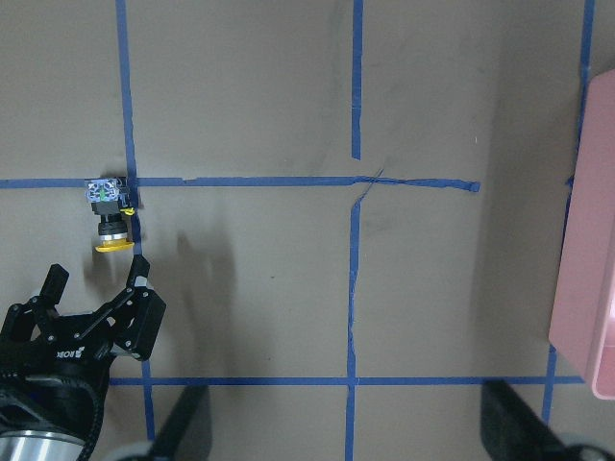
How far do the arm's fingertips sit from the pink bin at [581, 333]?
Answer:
Close to 386 mm.
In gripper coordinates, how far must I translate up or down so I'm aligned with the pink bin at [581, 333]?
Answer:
Move 73 mm down.
